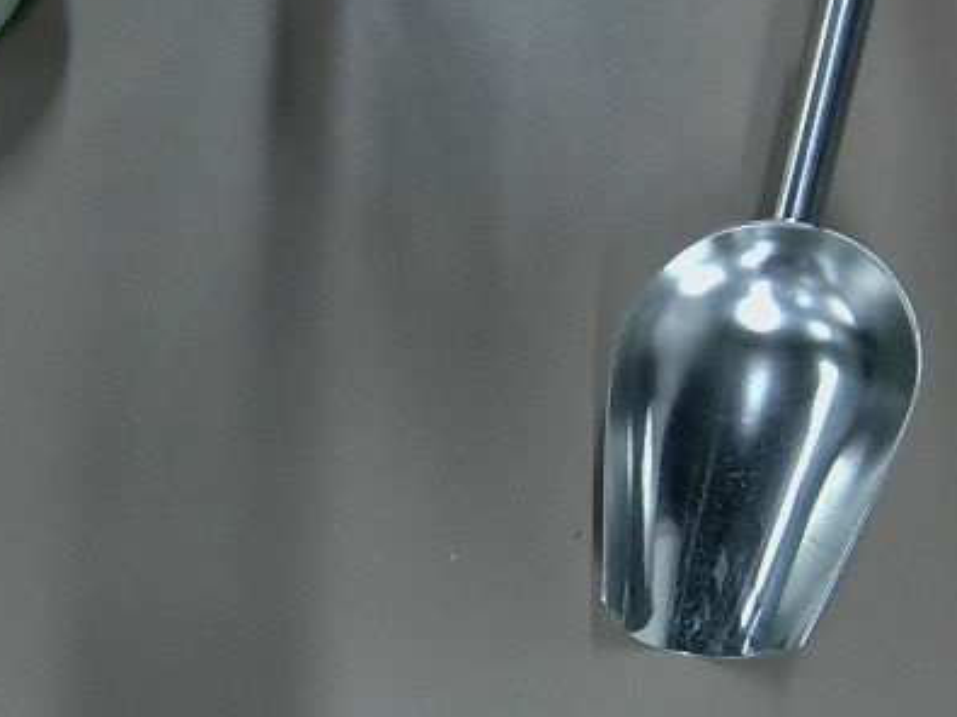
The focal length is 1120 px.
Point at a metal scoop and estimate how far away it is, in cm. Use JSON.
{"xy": [766, 369], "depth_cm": 36.8}
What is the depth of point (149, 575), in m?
0.409
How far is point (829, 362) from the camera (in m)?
0.363
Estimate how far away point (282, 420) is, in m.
0.408
